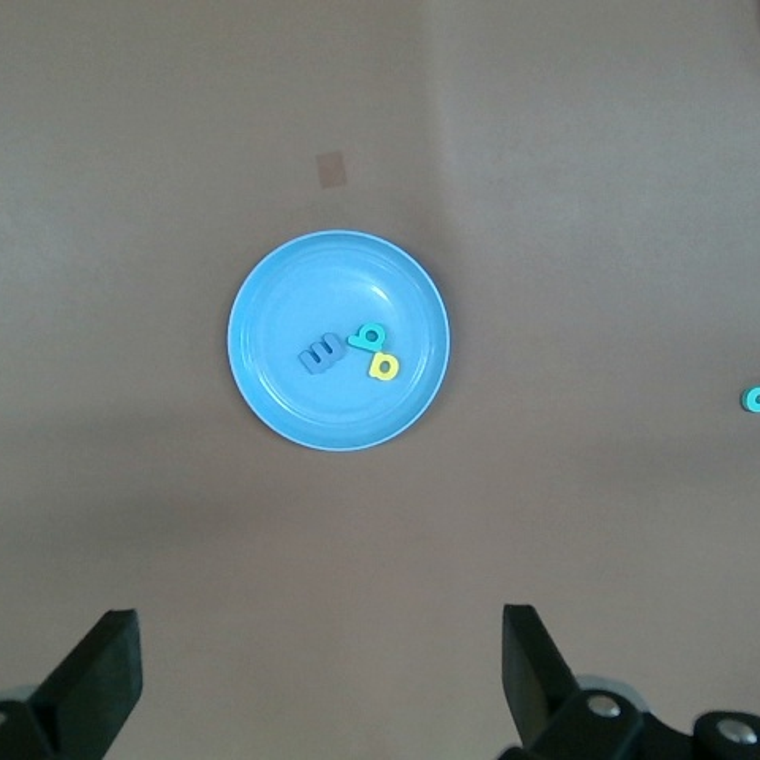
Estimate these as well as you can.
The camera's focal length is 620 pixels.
Is the blue plate @ (266,301) leftward or rightward of the gripper? -> Pretty sure it's left.
How far must the end effector move forward until its tips are level with the blue plate @ (266,301)? Answer in m. -> 0.403 m from the fingertips.
In the wrist camera, up or down from the end effector centerline, how far is the blue plate @ (266,301)? Answer in m. -> 0.105 m up in the wrist view.
